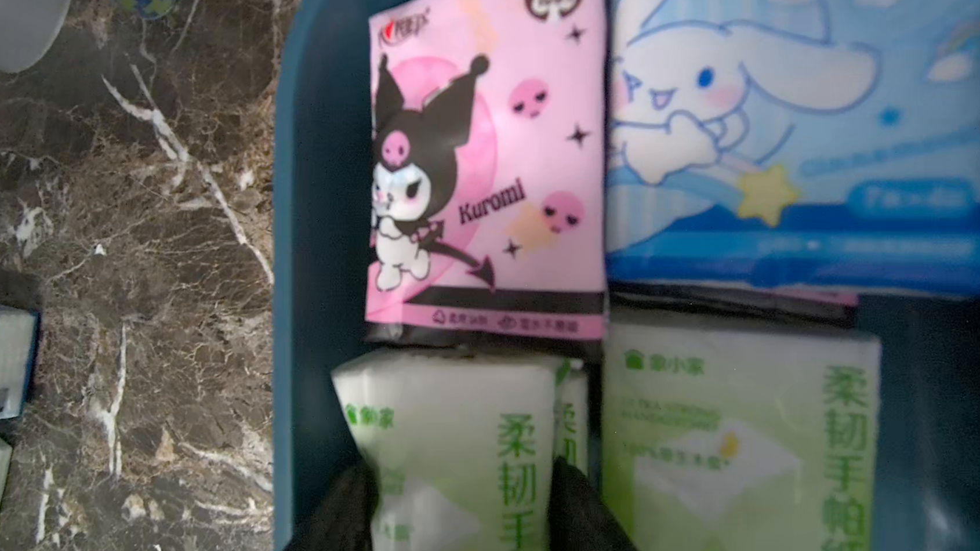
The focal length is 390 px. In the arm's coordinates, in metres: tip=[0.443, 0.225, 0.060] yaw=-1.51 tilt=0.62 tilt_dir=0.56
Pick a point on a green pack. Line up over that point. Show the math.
Green pack: at (457, 413)
Going straight down, the gripper lands at: (456, 481)
Gap right in the image ≈ 0.007 m
Gap up in the image ≈ 0.022 m
Image right, in the arm's axes = (cos(yaw), sin(yaw)) = (cos(-1.51), sin(-1.51)) = (0.061, -0.998)
Image up, in the arm's axes = (-sin(yaw), cos(yaw)) = (0.998, 0.061)
Move = gap right * image right + gap up * image up = 0.007 * (0.061, -0.998) + 0.022 * (0.998, 0.061) = (0.022, -0.006) m
Target = tip + move = (0.443, 0.225) + (0.022, -0.006) = (0.465, 0.219) m
Length of the move = sqrt(0.022^2 + (-0.006)^2) = 0.023 m
Lined up before moving (within 0.02 m)? 0.023 >= 0.02, so no
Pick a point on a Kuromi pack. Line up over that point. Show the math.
Kuromi pack: at (484, 142)
Going straight down, the gripper lands at: (456, 481)
Gap right in the image ≈ 0.011 m
Gap up in the image ≈ 0.072 m
Image right, in the arm's axes = (cos(yaw), sin(yaw)) = (cos(-1.51), sin(-1.51)) = (0.061, -0.998)
Image up, in the arm's axes = (-sin(yaw), cos(yaw)) = (0.998, 0.061)
Move = gap right * image right + gap up * image up = 0.011 * (0.061, -0.998) + 0.072 * (0.998, 0.061) = (0.073, -0.007) m
Target = tip + move = (0.443, 0.225) + (0.073, -0.007) = (0.516, 0.218) m
Length of the move = sqrt(0.073^2 + (-0.007)^2) = 0.073 m
Lined up before moving (within 0.02 m)? 0.073 >= 0.02, so no
